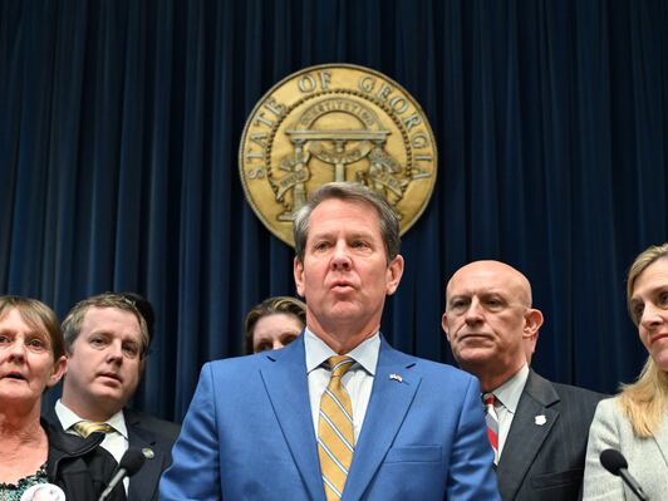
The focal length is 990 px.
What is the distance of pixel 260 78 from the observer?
451cm

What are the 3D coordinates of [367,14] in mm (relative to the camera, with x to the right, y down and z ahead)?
(154, -1094, 4568)

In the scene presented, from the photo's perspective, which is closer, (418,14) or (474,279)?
(474,279)

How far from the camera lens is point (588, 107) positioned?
14.6 ft

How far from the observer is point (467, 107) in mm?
4517

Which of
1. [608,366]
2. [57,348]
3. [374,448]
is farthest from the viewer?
[608,366]

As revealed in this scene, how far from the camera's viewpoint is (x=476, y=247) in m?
4.38

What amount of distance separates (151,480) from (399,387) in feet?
4.21

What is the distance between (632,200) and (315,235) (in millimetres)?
2539

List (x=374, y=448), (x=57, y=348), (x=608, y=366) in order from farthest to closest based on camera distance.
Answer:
(x=608, y=366)
(x=57, y=348)
(x=374, y=448)

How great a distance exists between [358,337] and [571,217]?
2.36 m

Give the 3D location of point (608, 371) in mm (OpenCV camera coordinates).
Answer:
(1183, 520, 4259)

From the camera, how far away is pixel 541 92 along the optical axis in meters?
4.50

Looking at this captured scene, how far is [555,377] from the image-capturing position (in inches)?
167

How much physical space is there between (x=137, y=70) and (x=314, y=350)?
266 centimetres

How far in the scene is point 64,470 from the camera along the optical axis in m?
2.64

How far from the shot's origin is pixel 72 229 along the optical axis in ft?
14.4

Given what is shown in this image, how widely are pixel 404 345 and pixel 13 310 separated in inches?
77.4

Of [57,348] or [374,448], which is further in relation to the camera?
[57,348]

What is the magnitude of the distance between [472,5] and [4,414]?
292cm

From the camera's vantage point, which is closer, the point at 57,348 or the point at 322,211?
the point at 322,211

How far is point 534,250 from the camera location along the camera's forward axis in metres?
4.38

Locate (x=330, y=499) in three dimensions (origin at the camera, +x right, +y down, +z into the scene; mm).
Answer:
(-7, 518, 2051)
